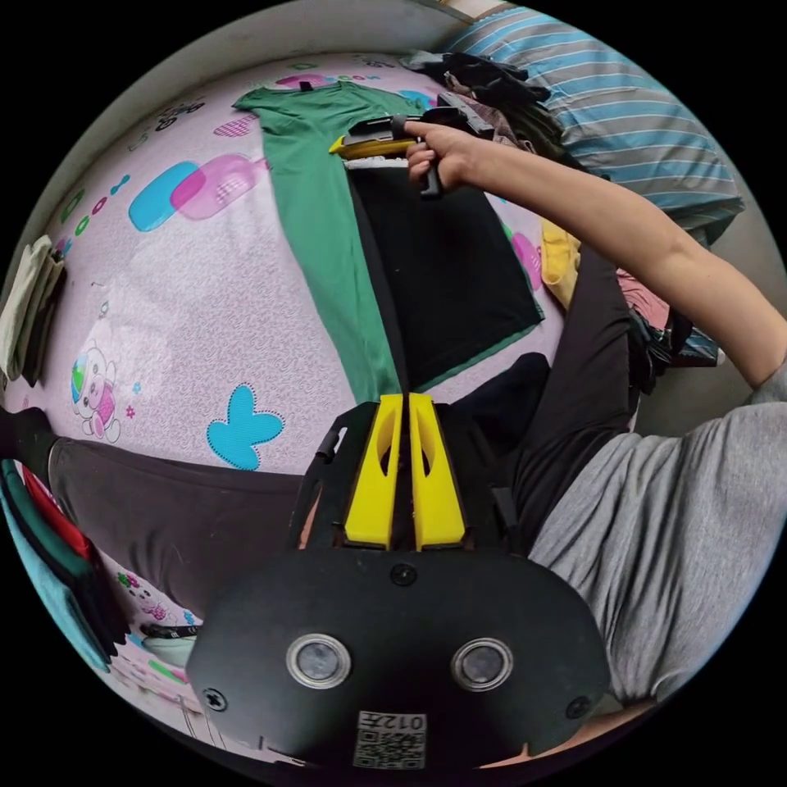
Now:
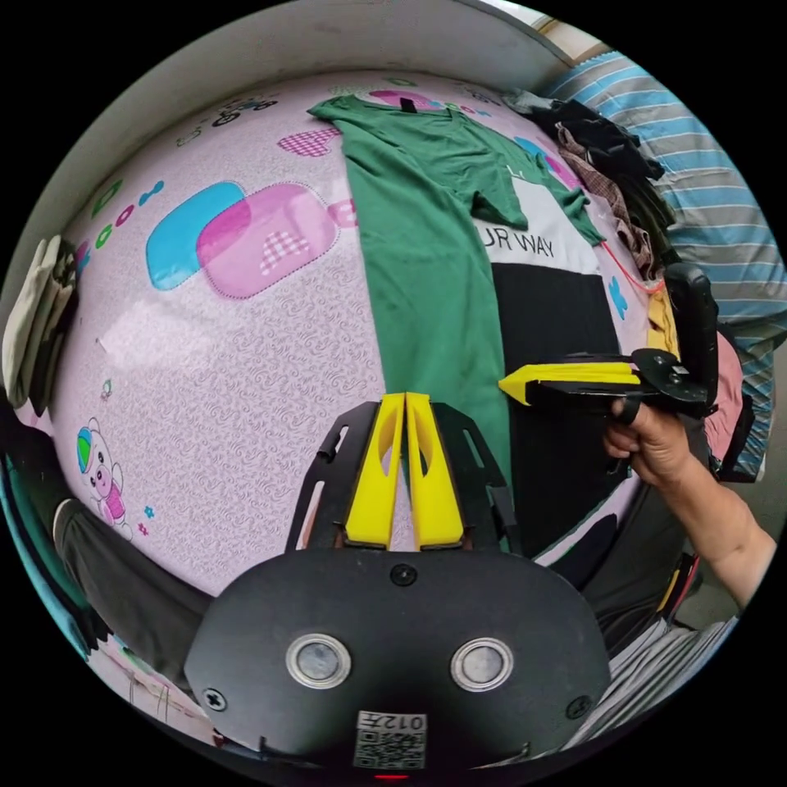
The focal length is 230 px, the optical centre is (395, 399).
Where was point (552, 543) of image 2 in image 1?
[474, 361]
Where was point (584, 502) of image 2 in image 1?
[495, 328]
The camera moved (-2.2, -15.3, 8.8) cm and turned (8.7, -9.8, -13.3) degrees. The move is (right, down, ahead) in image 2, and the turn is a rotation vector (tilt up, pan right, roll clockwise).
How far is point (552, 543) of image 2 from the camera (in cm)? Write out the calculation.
In image 1: (474, 361)
Lens distortion: too large to triangulate
Depth ≈ 21.2 cm
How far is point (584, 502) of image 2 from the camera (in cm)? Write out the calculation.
In image 1: (495, 328)
Lens distortion: too large to triangulate
Depth ≈ 22.4 cm
